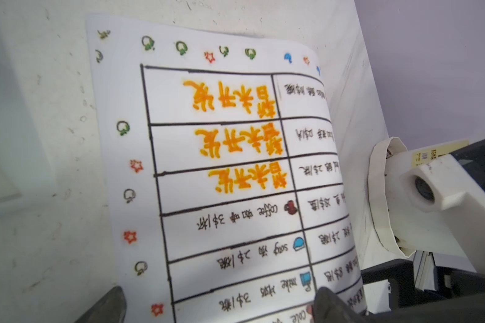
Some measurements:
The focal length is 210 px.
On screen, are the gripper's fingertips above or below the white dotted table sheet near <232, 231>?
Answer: below
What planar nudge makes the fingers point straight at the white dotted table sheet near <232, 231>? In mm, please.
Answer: right: 6 mm / up: 6 mm
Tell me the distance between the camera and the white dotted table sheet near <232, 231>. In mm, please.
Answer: 126 mm
